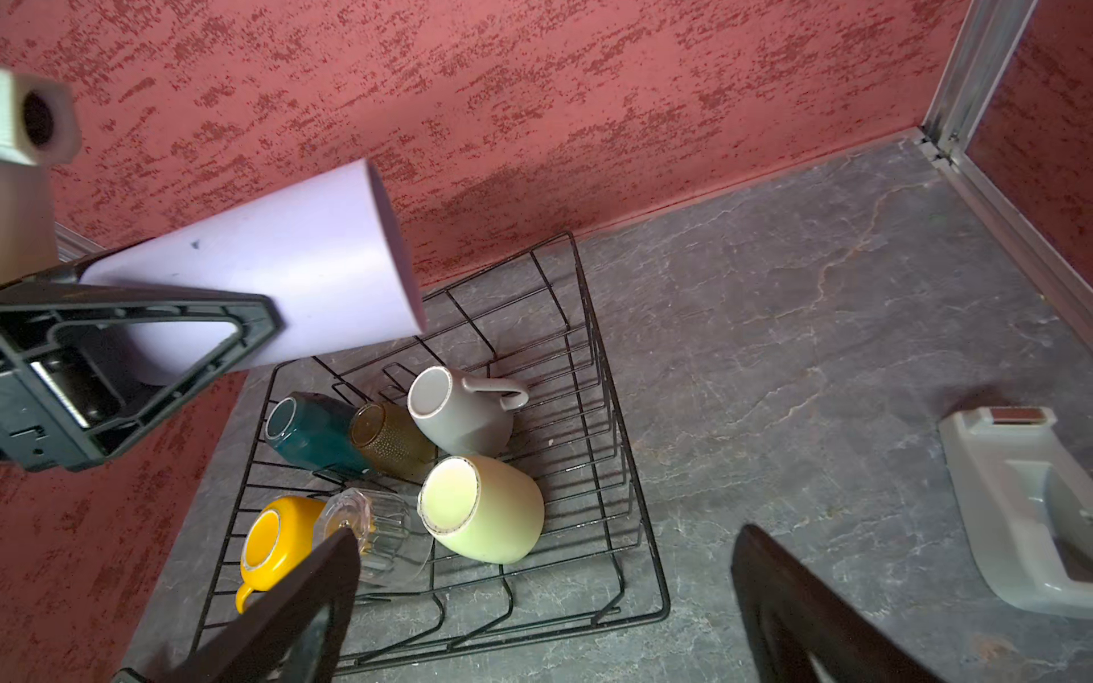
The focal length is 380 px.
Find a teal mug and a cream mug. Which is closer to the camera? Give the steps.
Teal mug: pixel (309, 420), depth ~ 42.7 cm
Cream mug: pixel (461, 414), depth ~ 37.1 cm
Compare the depths: 37.1 < 42.7
Answer: cream mug
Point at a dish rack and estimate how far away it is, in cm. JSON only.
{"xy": [590, 584], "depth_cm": 35.8}
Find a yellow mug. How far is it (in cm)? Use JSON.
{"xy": [282, 530], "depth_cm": 36.8}
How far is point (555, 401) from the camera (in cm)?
46.4
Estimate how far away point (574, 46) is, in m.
0.396
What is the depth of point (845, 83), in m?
0.428
